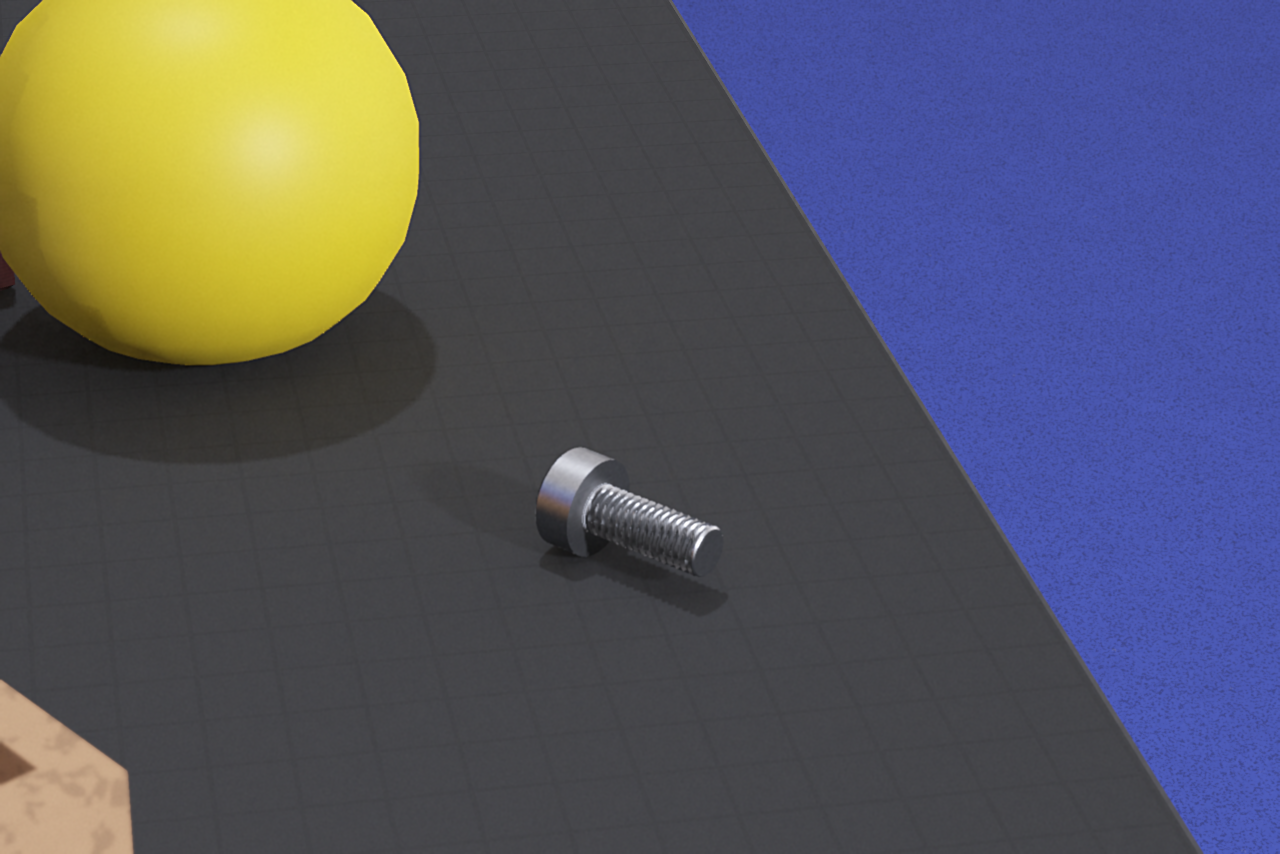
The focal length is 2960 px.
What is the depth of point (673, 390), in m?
0.49
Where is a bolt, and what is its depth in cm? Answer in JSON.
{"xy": [607, 513], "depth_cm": 43.5}
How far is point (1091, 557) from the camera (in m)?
2.24
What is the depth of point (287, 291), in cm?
46.7
